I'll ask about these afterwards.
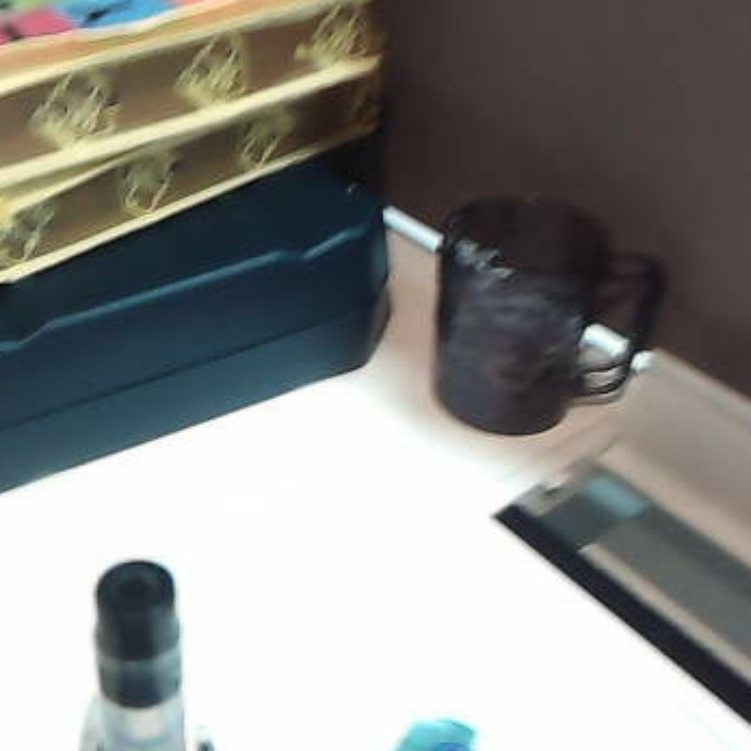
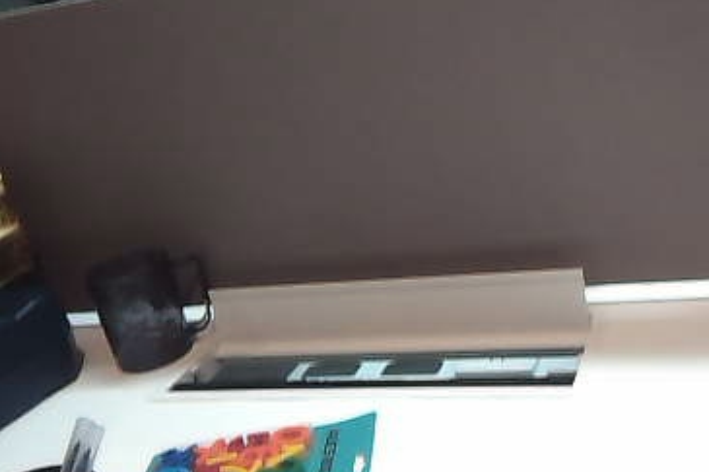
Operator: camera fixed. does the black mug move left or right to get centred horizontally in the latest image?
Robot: Right.
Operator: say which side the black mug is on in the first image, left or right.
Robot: Right.
